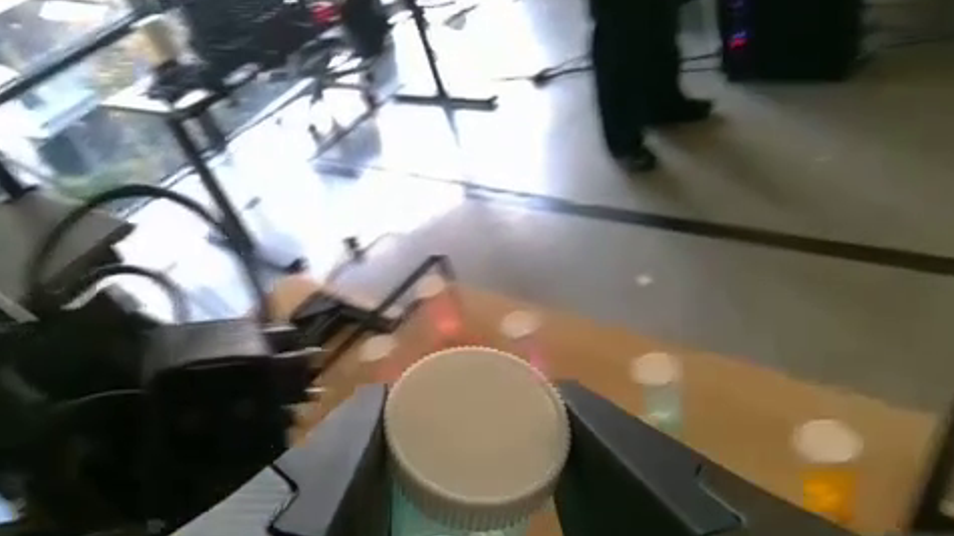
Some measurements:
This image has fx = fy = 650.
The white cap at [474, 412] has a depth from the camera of 9.1 centimeters.
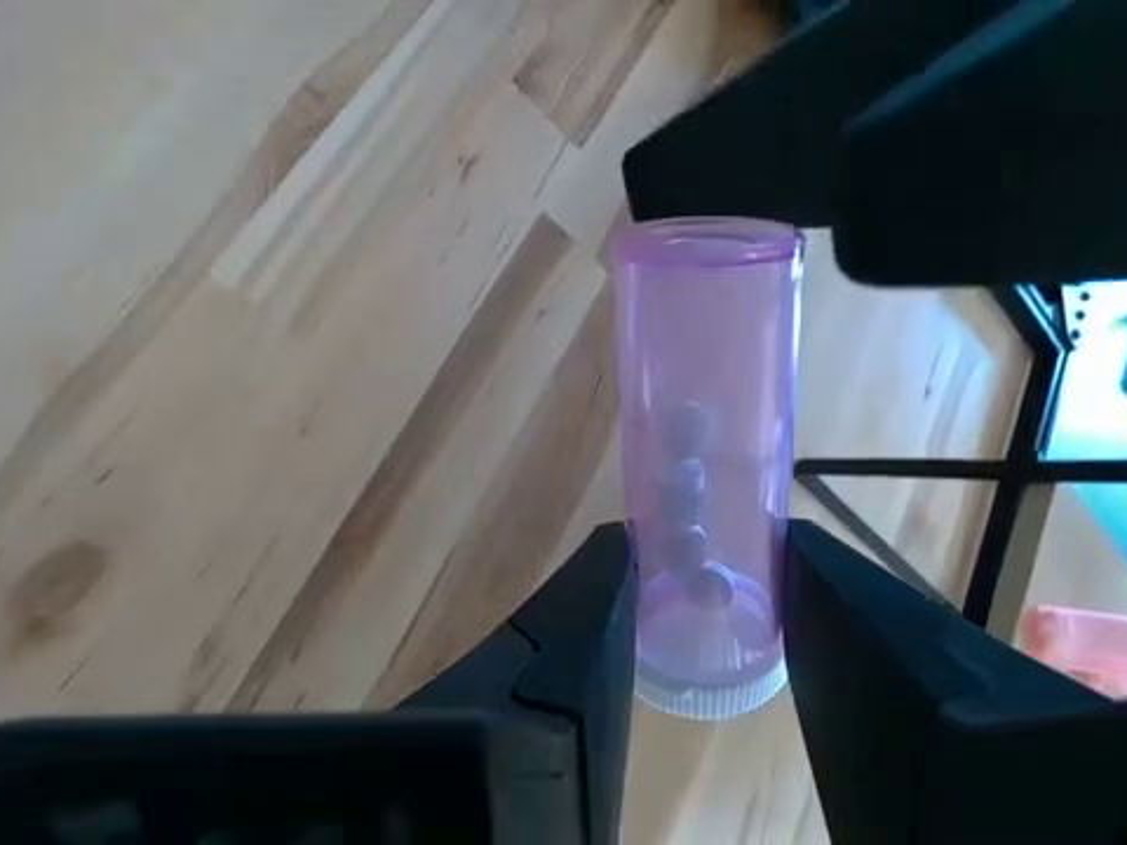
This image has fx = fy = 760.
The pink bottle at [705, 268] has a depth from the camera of 9.6 centimeters.
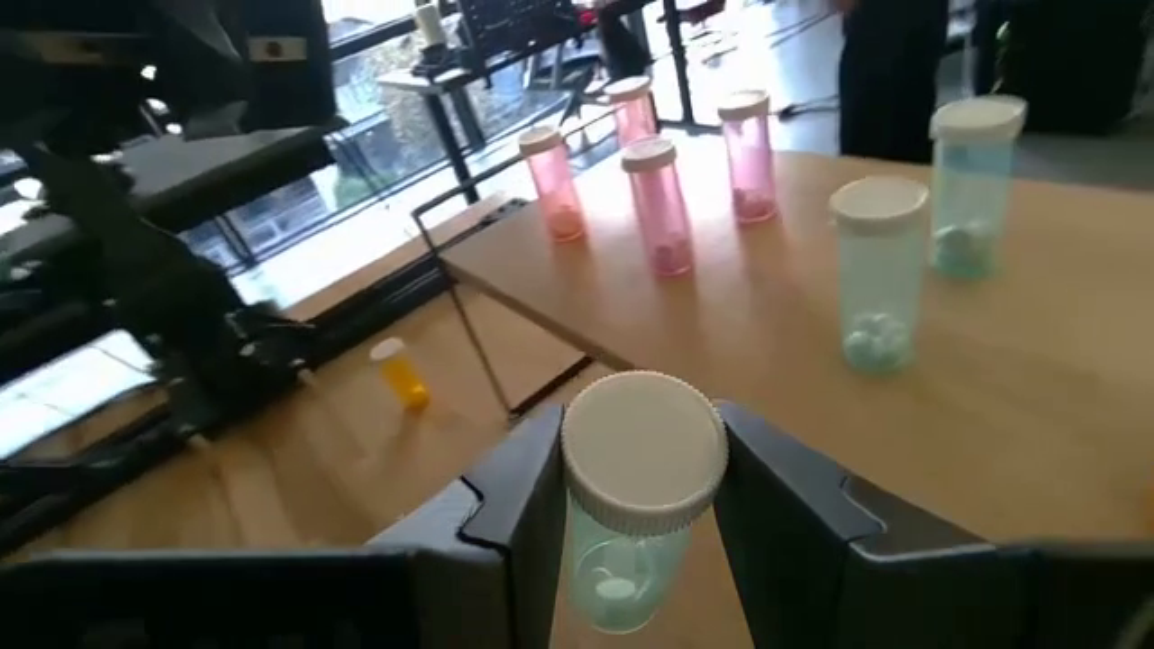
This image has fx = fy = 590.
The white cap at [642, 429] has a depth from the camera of 9.0 centimeters.
